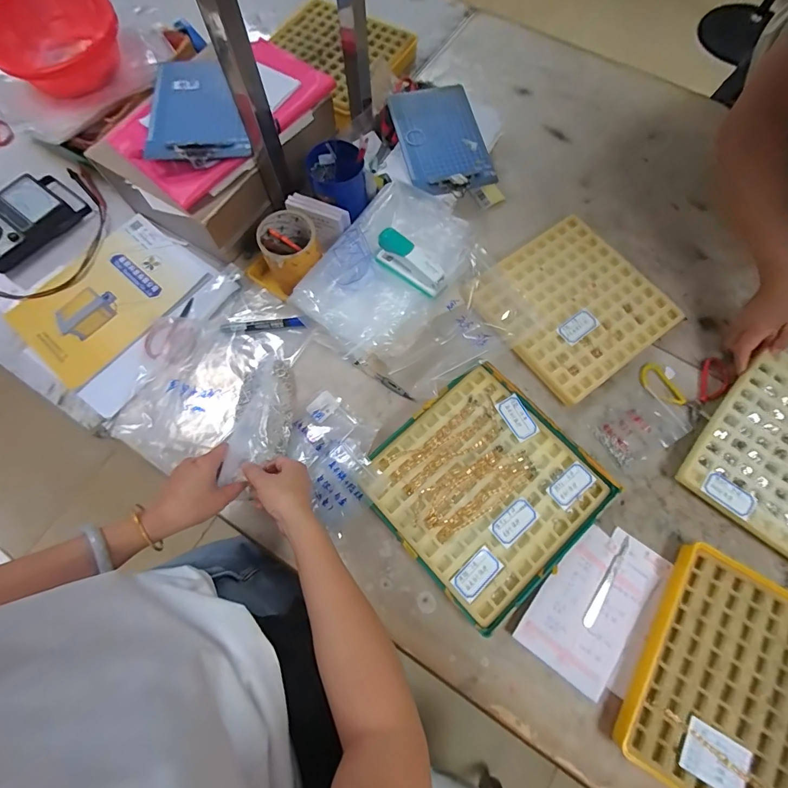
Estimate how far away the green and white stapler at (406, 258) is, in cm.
62.1
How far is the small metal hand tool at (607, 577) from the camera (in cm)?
54.6
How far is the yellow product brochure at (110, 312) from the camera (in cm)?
69.8
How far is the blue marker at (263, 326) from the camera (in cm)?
66.2
